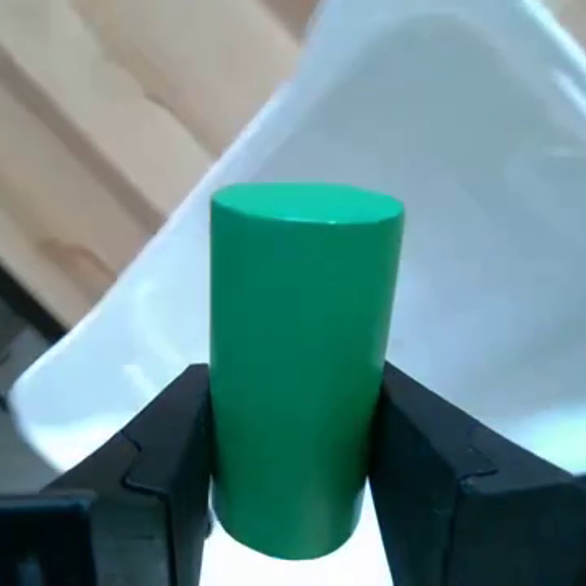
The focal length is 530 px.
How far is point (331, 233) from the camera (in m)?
0.071
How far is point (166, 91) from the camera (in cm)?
19.8
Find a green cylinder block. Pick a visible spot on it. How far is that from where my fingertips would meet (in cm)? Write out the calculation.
Where the fingertips would meet: at (282, 385), depth ≈ 10.9 cm
Green cylinder block: at (306, 341), depth ≈ 7.5 cm
Ahead = object depth − fingertip depth = 7.5 − 10.9 = -3.4 cm
Right of the fingertips ≈ 0.0 cm
Down from the fingertips ≈ -1.2 cm
Distance = √(ahead² + right² + down²) = √((-3.4)² + 0.0² + (-1.2)²) = 3.6 cm
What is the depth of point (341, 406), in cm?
8.0
